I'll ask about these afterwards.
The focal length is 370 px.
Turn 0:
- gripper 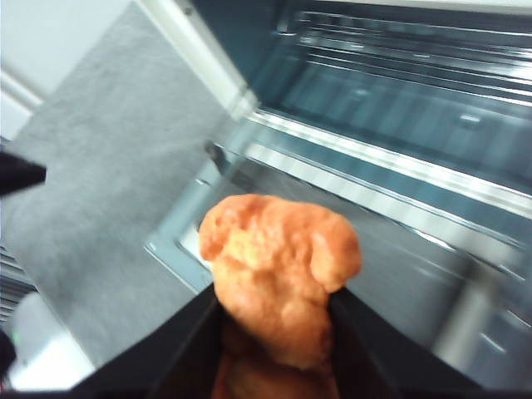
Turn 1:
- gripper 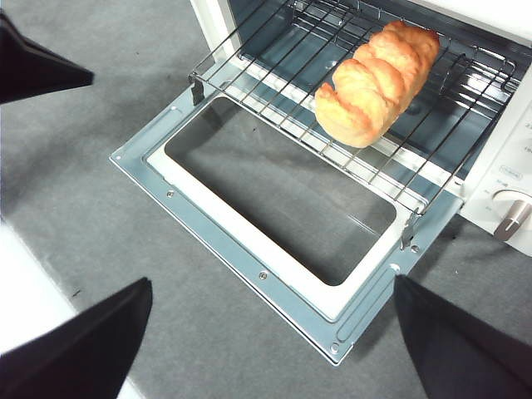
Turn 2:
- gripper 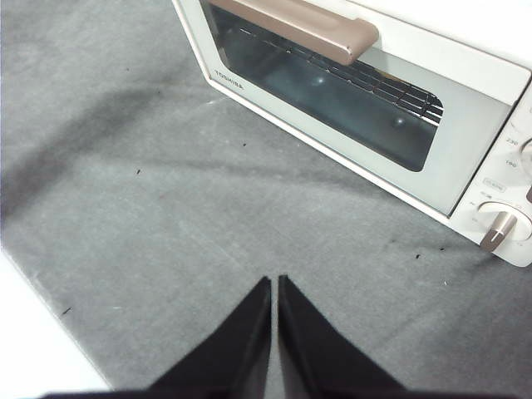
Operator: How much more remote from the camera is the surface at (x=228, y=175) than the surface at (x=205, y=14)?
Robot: 67mm
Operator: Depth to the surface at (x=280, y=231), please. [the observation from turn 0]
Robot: 95mm
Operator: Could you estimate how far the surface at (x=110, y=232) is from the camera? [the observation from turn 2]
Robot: 398mm
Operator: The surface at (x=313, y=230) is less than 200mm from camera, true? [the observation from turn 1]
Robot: no
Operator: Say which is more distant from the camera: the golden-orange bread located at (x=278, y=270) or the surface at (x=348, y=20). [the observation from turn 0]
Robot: the surface at (x=348, y=20)
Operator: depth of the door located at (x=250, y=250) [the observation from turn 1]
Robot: 325mm
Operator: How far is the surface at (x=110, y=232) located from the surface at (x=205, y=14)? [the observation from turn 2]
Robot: 239mm
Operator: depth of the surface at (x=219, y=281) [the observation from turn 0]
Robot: 98mm
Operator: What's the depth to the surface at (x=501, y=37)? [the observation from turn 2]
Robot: 172mm
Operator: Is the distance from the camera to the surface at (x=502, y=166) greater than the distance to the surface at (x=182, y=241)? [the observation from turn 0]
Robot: no
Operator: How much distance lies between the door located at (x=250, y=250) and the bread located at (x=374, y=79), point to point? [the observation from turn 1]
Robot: 169mm
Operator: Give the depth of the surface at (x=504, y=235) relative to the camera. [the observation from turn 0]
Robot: 274mm
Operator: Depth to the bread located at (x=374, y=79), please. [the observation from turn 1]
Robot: 260mm
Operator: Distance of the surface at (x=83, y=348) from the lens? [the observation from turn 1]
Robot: 85mm
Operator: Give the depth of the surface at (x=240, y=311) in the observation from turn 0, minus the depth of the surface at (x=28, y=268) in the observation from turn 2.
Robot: -300mm
